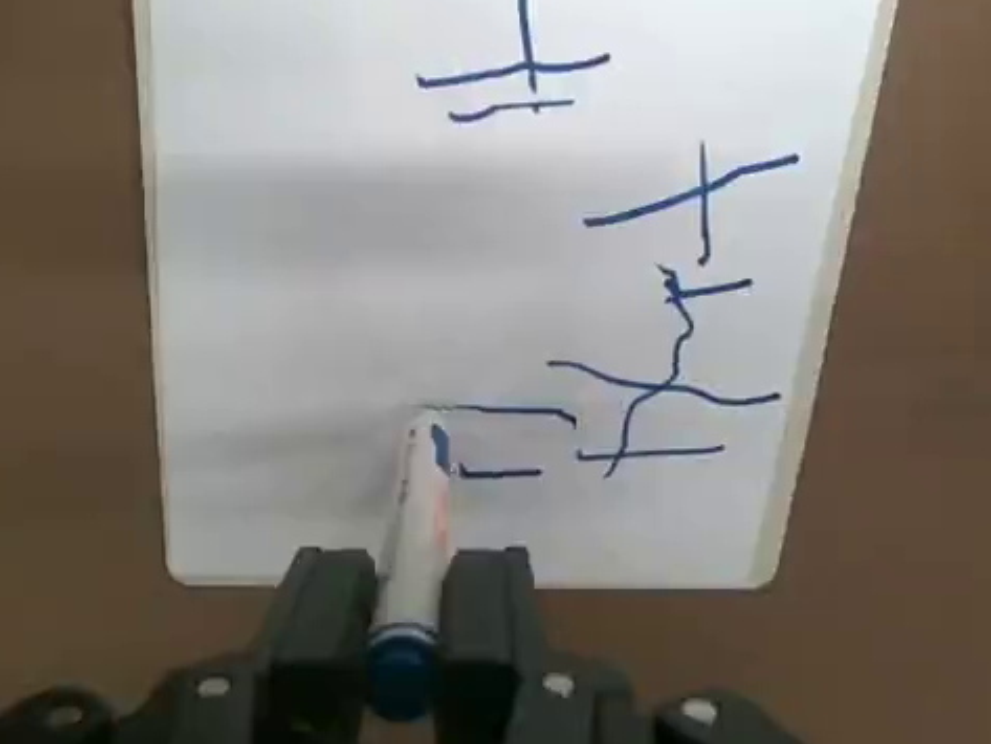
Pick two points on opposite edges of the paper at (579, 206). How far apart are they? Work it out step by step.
Actual span ≈ 21.9 cm
Edges: (149, 206), (851, 206)
Span in the image = 851 − 149 = 702 px
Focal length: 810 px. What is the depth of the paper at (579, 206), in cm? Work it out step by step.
Distance from the camera = focal length × actual span / span in the image = 810 × 21.9 / 702 = 25.3 cm
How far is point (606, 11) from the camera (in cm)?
23.4
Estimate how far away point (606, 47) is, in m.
0.237
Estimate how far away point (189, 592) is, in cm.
28.8
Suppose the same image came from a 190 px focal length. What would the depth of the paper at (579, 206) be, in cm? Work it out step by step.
Distance from the camera = focal length × actual span / span in the image = 190 × 21.9 / 702 = 5.9 cm
